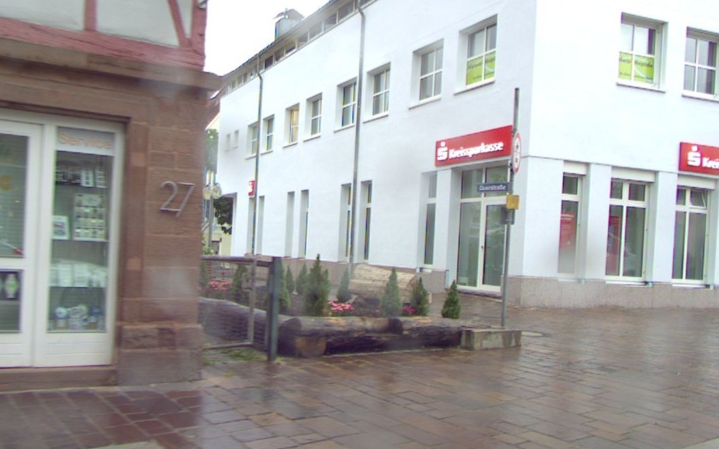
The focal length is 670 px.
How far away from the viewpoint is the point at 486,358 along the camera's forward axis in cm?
862

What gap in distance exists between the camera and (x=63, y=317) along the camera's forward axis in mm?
5818

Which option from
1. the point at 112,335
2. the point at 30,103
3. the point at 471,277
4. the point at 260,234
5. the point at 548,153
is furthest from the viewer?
the point at 260,234

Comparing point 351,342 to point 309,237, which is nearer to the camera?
point 351,342

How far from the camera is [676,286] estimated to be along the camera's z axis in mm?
18254

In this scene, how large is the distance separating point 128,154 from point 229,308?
12.0 feet

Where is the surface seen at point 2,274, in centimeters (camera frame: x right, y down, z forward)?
(-310, 42, 544)

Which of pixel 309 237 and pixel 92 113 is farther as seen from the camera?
pixel 309 237

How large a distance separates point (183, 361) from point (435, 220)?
1301cm

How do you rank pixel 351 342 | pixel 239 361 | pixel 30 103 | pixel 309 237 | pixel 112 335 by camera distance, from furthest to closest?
pixel 309 237 > pixel 351 342 > pixel 239 361 > pixel 112 335 > pixel 30 103

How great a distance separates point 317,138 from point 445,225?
8.56m

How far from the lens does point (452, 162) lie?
18.4 metres

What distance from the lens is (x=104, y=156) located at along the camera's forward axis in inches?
242

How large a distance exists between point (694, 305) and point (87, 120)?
1689cm

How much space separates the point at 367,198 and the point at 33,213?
54.7 ft

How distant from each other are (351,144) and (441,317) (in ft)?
46.4

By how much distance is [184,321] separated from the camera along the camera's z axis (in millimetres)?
6228

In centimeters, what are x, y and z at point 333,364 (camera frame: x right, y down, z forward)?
(-32, 156, 785)

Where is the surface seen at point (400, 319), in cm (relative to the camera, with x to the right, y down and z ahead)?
(50, 119, 892)

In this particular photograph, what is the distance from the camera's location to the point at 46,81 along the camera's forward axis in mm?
5492

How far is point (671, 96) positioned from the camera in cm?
1811

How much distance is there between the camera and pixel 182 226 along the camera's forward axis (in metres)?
6.23

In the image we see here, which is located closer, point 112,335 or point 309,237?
point 112,335
